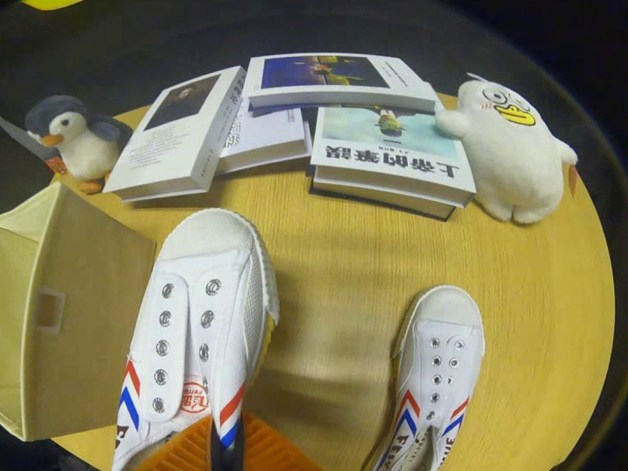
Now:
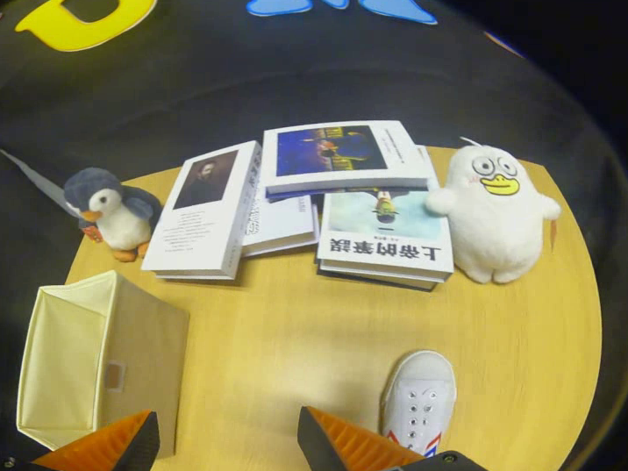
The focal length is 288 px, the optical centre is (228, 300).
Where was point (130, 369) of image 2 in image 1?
[71, 303]
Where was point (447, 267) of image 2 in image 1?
[468, 186]
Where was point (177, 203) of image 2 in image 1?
[149, 125]
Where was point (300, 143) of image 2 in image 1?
[290, 65]
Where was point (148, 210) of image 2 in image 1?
[115, 133]
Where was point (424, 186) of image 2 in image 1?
[431, 111]
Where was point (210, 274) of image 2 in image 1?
[180, 187]
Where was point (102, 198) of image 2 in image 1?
[63, 121]
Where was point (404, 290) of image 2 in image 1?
[415, 217]
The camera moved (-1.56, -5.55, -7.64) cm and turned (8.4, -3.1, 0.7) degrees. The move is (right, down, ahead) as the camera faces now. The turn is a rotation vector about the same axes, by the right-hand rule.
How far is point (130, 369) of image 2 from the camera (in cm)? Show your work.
Match in image 1: (71, 303)
Lens distortion: too large to triangulate
Depth by eye ≈ 32.7 cm
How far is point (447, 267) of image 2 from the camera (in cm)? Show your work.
Match in image 1: (468, 186)
Lens distortion: too large to triangulate
Depth by eye ≈ 26.2 cm
